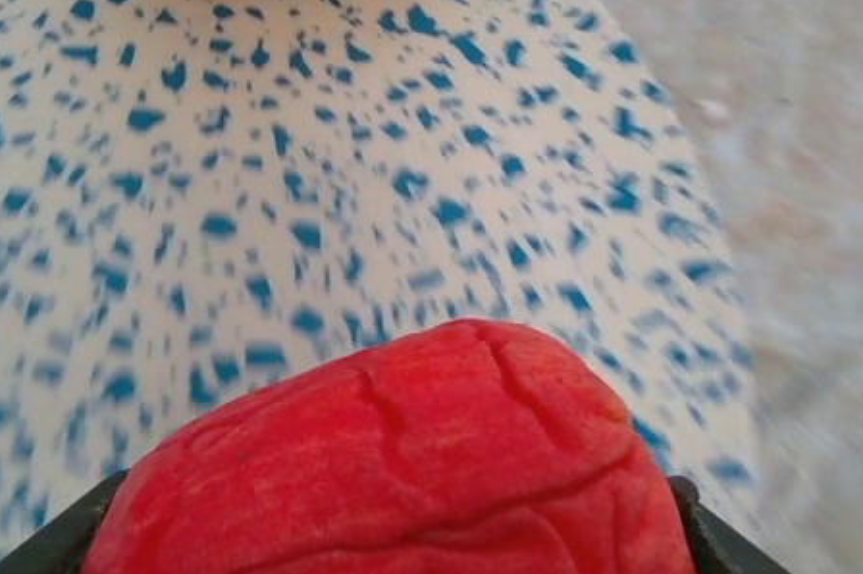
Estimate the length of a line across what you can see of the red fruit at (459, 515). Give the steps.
Actual size ≈ 5.3 cm
Opposite edges: (106, 515), (679, 515)
Apparent size = 679 - 106 = 573 px
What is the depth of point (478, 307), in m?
0.157
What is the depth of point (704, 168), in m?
0.187
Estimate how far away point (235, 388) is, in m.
0.142
